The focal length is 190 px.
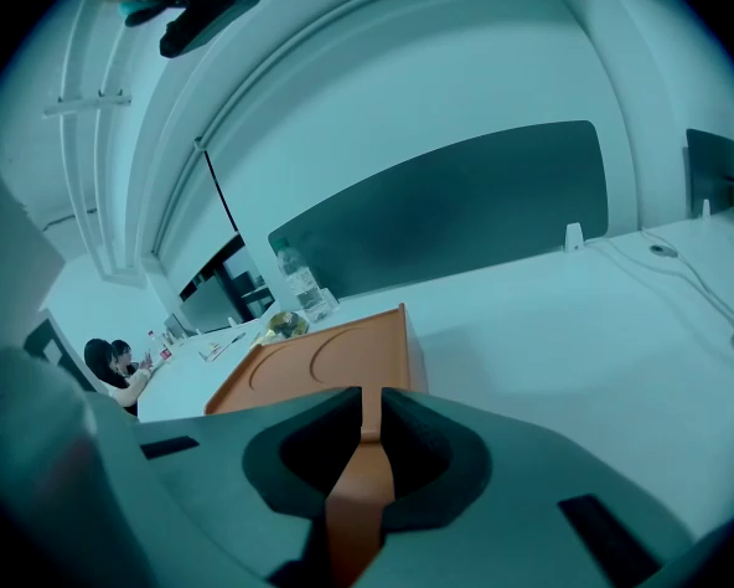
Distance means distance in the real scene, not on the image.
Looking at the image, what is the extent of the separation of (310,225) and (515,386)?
0.498 m

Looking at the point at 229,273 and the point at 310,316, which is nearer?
the point at 310,316

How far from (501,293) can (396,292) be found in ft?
0.777

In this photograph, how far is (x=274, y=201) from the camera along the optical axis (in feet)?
2.482

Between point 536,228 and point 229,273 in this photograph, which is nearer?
point 536,228

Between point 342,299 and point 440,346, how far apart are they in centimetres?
34.1

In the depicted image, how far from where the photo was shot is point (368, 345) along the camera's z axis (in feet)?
0.635

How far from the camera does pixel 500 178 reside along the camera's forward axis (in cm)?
27.5

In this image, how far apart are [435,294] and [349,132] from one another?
2.044 feet

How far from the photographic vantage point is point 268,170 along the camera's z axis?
2.273 ft

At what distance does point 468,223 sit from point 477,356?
0.869 feet

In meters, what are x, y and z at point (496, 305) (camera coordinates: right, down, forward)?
(0.213, 0.019, 0.271)

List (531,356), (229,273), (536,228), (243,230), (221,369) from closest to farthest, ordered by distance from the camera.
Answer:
(531,356) < (536,228) < (221,369) < (243,230) < (229,273)

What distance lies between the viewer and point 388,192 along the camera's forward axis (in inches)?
14.08

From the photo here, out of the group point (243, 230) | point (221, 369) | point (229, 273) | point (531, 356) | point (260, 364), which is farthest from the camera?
point (229, 273)

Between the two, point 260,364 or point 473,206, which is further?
point 473,206

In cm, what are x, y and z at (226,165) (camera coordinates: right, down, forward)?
(-74.2, -67.4, 74.0)

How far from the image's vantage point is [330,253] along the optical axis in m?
0.472

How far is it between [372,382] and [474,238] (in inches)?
13.97

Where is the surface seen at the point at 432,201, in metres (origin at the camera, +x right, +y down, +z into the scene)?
(0.129, -0.185, 0.341)

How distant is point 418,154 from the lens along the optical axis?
1.672 ft

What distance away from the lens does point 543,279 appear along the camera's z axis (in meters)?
0.260

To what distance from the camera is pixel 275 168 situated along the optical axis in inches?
26.70
